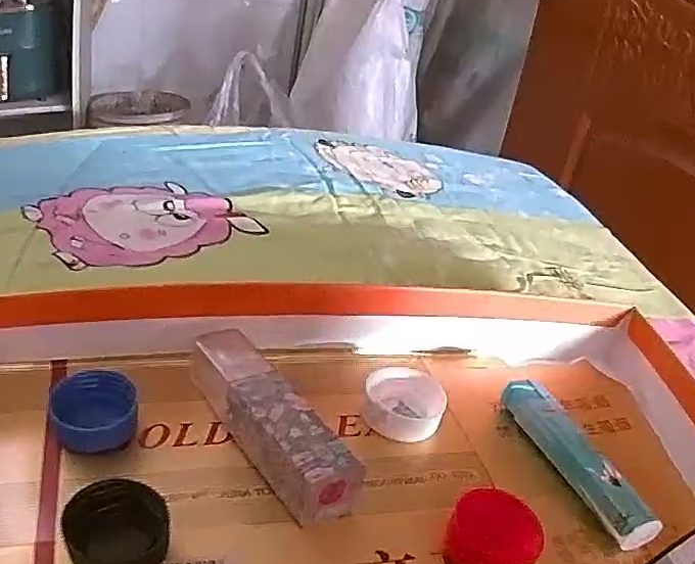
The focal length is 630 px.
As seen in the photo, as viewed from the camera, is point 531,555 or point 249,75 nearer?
point 531,555

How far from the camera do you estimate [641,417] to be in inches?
10.42

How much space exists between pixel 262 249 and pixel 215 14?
1.71 metres

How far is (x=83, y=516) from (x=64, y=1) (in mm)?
1544

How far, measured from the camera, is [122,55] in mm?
1730

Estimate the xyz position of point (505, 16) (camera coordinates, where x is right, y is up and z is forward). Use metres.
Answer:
(0.381, 0.649, 1.375)

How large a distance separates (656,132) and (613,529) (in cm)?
67.9

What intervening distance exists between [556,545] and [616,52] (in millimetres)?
786

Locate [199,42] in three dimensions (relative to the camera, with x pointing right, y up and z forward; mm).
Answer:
(-414, 761, 1808)

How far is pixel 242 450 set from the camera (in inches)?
7.81

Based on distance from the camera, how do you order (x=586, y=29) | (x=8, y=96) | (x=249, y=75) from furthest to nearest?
(x=8, y=96), (x=249, y=75), (x=586, y=29)

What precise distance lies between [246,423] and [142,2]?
5.985 feet

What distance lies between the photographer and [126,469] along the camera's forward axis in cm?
18.2

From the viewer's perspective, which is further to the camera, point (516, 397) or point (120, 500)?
point (516, 397)

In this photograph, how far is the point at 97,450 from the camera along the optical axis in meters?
0.18

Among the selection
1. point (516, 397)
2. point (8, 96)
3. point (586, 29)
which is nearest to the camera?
point (516, 397)

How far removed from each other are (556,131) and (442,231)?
62.2 cm

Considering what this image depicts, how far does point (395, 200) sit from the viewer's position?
0.42m

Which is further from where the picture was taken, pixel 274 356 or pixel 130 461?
pixel 274 356

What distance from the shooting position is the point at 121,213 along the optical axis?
1.123 ft

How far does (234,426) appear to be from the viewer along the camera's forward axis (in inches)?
7.76

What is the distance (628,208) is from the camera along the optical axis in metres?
0.78

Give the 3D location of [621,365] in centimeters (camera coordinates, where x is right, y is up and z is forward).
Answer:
(13.5, -3.3, 28.6)
